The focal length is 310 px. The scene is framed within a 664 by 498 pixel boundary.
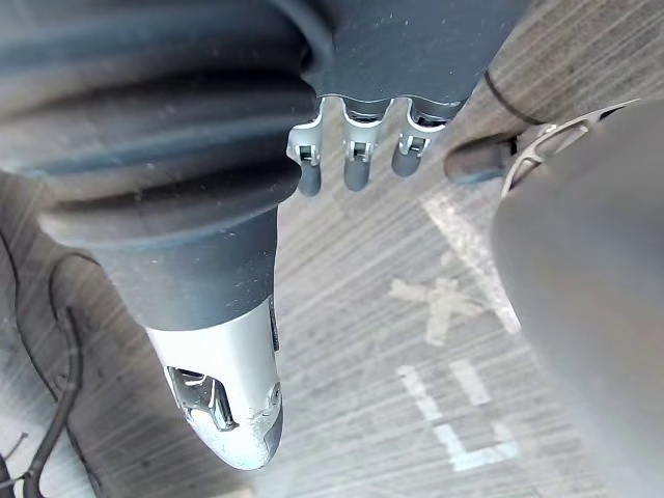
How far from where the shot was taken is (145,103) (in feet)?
0.150

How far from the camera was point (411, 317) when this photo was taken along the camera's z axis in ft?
2.428

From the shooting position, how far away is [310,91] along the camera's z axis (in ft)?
0.222

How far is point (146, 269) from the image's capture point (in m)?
0.066

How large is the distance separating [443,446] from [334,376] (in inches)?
12.82

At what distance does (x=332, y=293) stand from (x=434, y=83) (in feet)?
2.346

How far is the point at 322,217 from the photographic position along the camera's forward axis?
2.447ft

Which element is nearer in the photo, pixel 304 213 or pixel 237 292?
pixel 237 292

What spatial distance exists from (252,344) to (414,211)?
0.628 metres

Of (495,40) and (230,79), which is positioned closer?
(230,79)

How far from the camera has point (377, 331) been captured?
0.783 meters

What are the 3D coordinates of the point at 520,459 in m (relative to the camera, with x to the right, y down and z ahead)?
(0.468, 0.469, 0.746)

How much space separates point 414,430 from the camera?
2.714 feet

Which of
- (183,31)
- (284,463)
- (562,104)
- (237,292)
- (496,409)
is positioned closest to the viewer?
(183,31)

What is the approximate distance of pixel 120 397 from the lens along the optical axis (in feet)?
4.167

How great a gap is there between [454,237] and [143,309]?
65.7cm

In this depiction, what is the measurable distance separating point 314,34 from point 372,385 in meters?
0.869

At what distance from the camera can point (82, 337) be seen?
1.250 metres

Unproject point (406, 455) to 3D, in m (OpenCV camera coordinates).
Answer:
(0.226, 0.529, 0.860)

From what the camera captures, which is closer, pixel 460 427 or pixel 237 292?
pixel 237 292

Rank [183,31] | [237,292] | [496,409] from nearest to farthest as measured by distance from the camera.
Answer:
[183,31], [237,292], [496,409]

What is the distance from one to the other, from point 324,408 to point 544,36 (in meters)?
0.958

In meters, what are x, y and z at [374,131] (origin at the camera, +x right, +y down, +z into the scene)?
(0.025, -0.064, 0.154)
